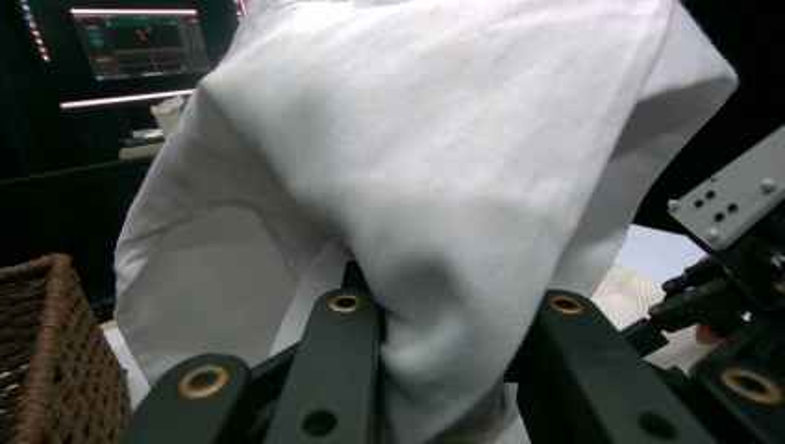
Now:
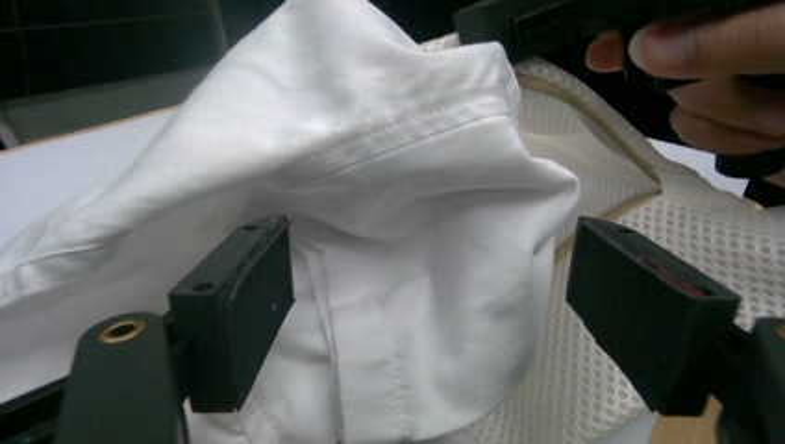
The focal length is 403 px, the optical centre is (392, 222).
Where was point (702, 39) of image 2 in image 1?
out of view
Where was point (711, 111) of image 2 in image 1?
out of view
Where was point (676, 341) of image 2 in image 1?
on the gripper
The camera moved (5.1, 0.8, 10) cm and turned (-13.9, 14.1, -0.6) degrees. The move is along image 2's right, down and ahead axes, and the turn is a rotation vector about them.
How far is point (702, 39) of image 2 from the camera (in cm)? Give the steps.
Match in image 1: out of view, so can't triangulate
Depth by eye: about 13.0 cm
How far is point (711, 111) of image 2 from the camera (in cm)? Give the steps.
Match in image 1: out of view, so can't triangulate
Depth by eye: about 16.0 cm
